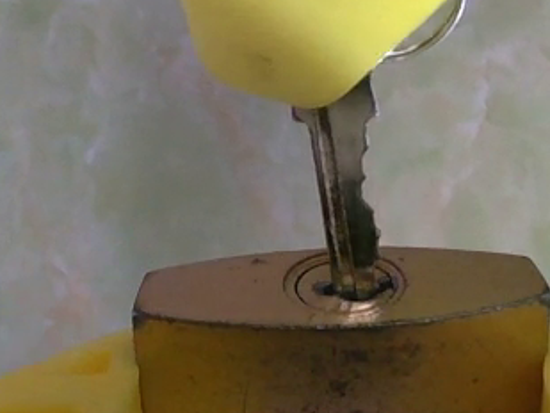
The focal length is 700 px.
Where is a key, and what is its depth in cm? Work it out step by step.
Pixel: (339, 136)
Edges: (333, 104), (375, 294)
Apparent size = √((375 − 333)² + (294 − 104)²) = 195 px
Real size ≈ 2.3 cm
Depth = focal length × real size / apparent size = 700 × 2.3 / 195 = 8.3 cm
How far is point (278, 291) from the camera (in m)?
0.081
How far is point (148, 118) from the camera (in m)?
0.305
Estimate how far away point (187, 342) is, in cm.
7.5
